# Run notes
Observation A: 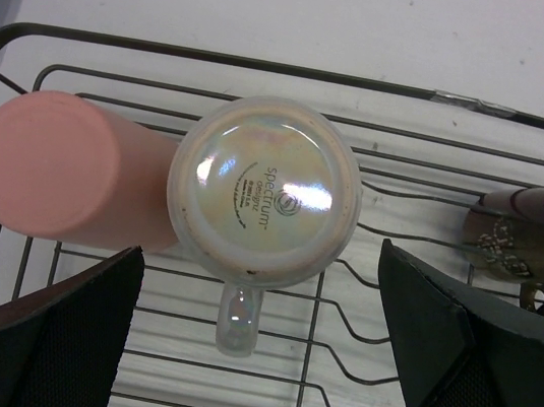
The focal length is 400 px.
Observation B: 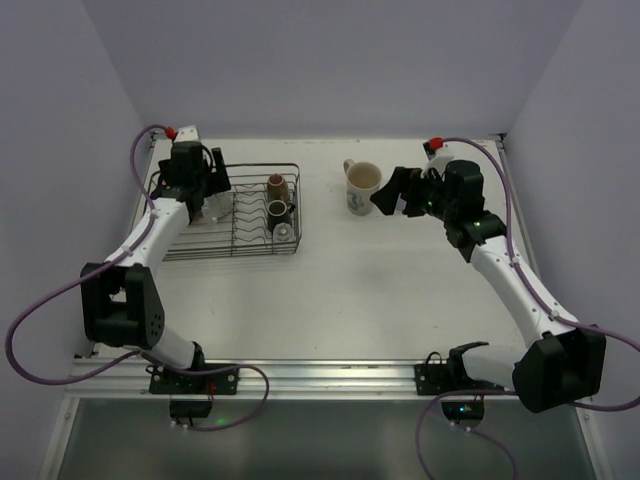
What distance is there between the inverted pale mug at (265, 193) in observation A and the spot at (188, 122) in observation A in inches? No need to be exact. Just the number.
7
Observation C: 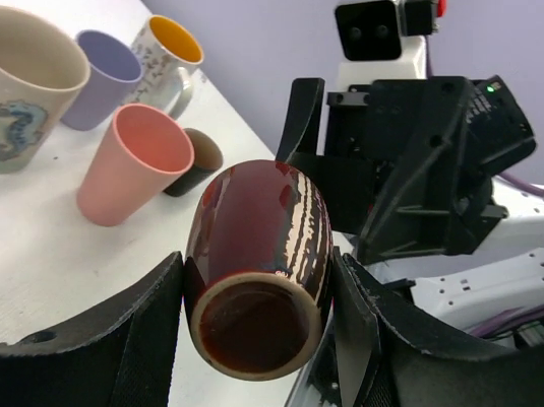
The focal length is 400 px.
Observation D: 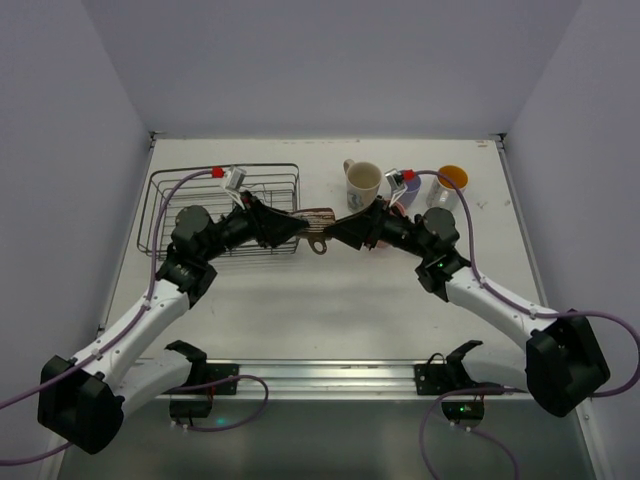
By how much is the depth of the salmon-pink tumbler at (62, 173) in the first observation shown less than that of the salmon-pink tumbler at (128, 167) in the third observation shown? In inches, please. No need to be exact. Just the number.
8
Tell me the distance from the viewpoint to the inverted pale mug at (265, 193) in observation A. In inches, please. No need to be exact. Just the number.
7
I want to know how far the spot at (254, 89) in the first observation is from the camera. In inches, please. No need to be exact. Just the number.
13
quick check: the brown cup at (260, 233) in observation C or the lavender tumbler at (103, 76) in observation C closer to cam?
brown cup
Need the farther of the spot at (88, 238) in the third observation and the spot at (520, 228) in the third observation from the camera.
spot at (88, 238) in the third observation
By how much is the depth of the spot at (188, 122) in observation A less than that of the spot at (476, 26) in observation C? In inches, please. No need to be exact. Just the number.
12
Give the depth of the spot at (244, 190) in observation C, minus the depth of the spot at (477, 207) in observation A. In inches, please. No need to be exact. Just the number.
-5
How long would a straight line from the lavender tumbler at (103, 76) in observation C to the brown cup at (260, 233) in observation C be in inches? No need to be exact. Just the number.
15
